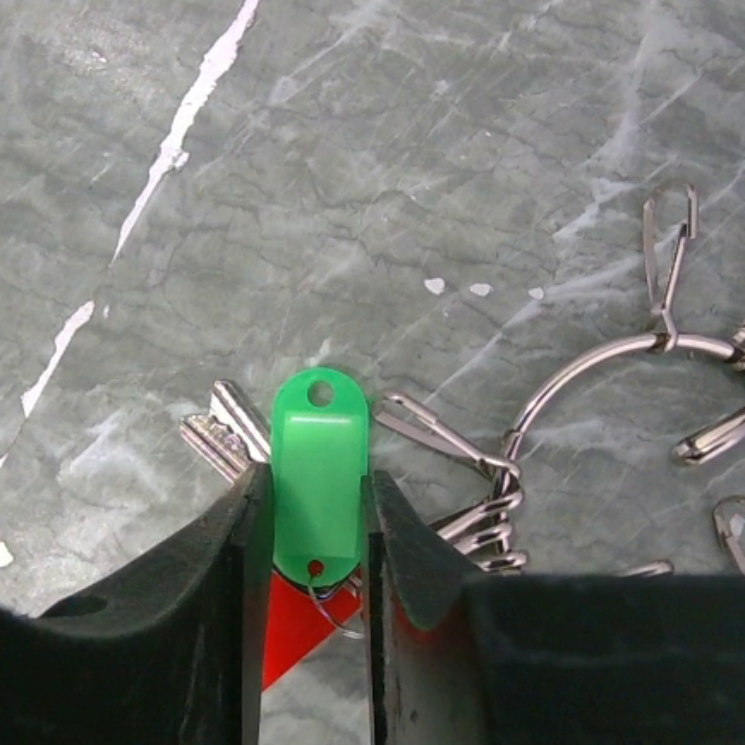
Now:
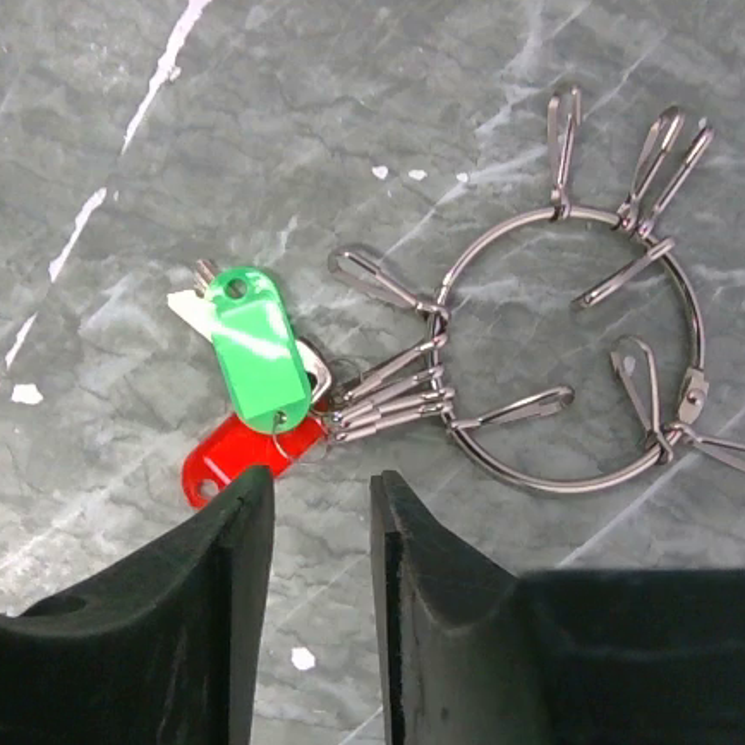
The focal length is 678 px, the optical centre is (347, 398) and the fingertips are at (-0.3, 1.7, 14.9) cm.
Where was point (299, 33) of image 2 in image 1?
[337, 111]
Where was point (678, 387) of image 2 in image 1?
out of view
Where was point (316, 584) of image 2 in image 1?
out of view
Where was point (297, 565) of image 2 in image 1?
out of view
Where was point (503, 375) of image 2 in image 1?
[581, 537]
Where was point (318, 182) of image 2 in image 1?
[357, 297]
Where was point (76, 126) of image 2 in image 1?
[58, 224]
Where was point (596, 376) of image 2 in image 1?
[695, 540]
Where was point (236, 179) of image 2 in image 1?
[255, 292]
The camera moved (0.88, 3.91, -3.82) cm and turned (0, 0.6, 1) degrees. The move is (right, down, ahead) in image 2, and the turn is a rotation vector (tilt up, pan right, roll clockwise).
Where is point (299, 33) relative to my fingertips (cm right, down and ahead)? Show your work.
Same point in image 1: (337, 111)
Lens distortion: small
With the camera's turn undone = (337, 111) rotated by (0, -0.6, -1) degrees = (325, 111)
Disparity in y = 111 − 33 = 78 px
Pixels from centre = 111 − 398 = -287 px
Depth = (focal length × move down − pixels from centre × move ahead) / disparity = (678 × 3.91 − (-287) × (-3.82)) / 78 = (2650.98 − 1096.34) / 78 = 1554.64 / 78 = 19.9 cm
Right of the camera = (x − centre x) × depth / focal length = (299 − 347) × 19.9 / 678 = -1.4 cm
Down from the camera = (y − centre y) × depth / focal length = (33 − 398) × 19.9 / 678 = -10.7 cm
From the fingertips = (right, down, depth) − fingertips = (-1.4, -10.7, 19.9) − (-0.3, 1.7, 14.9) = (-1.1, -12.4, 5.0) cm
Between the fingers? no
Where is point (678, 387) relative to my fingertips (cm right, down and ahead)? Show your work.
Same point in image 1: out of view, so can't triangulate
Depth ≈ 20.1 cm
Right of the camera = (x − centre x) × depth / focal length = (678 − 347) × 20.1 / 678 = 9.8 cm
Down from the camera = (y − centre y) × depth / focal length = (387 − 398) × 20.1 / 678 = -0.3 cm
From the fingertips = (right, down, depth) − fingertips = (9.8, -0.3, 20.1) − (-0.3, 1.7, 14.9) = (10.1, -2.0, 5.2) cm
Between the fingers? no
